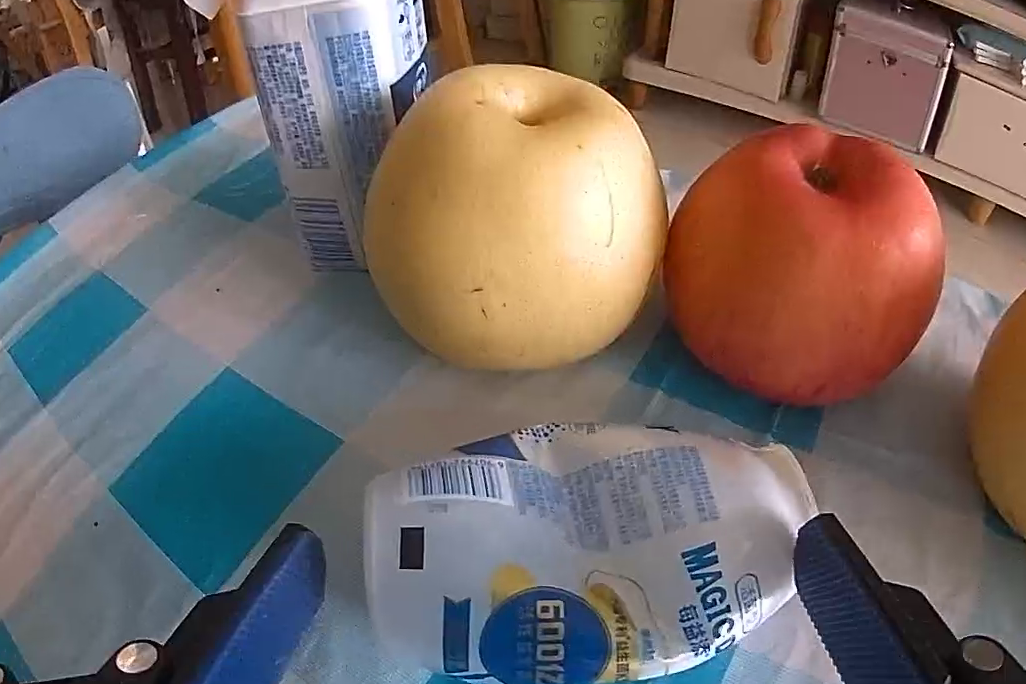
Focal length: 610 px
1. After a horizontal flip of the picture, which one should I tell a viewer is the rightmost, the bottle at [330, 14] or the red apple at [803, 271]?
the bottle
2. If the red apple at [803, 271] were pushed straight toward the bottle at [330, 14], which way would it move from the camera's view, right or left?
left
